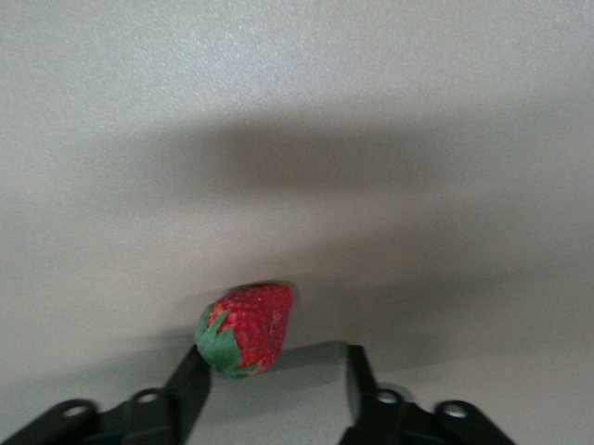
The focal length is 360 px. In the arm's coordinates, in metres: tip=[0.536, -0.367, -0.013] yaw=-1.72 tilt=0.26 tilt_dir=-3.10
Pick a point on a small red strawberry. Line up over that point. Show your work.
Small red strawberry: pixel (242, 328)
Spot straight below the gripper: (277, 362)
Gap right in the image: about -0.010 m
Gap up in the image: about 0.040 m
Image right, in the arm's axes = (cos(yaw), sin(yaw)) = (cos(-1.72), sin(-1.72)) = (-0.149, -0.989)
Image up, in the arm's axes = (-sin(yaw), cos(yaw)) = (0.989, -0.149)
Move = gap right * image right + gap up * image up = -0.010 * (-0.149, -0.989) + 0.040 * (0.989, -0.149) = (0.041, 0.004) m
Target = tip + move = (0.536, -0.367) + (0.041, 0.004) = (0.577, -0.363) m
Distance to move = sqrt(0.041^2 + 0.004^2) = 0.041 m
Lined up already (within 0.02 m)? 0.041 >= 0.02, so no
